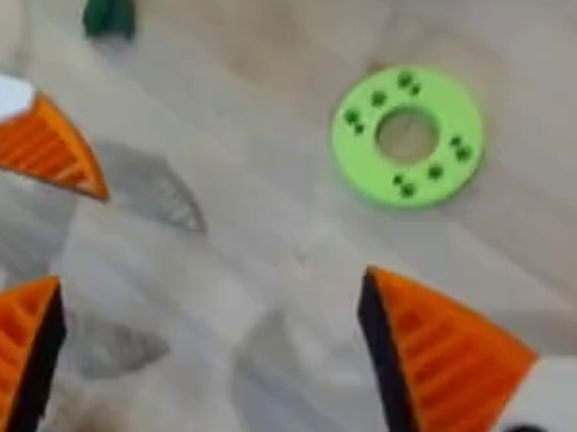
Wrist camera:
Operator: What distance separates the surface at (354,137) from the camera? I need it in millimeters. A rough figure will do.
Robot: 448
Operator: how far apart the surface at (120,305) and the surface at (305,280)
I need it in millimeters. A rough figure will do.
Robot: 128
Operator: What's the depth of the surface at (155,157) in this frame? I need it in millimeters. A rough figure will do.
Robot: 481
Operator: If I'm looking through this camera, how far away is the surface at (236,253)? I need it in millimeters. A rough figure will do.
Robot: 468
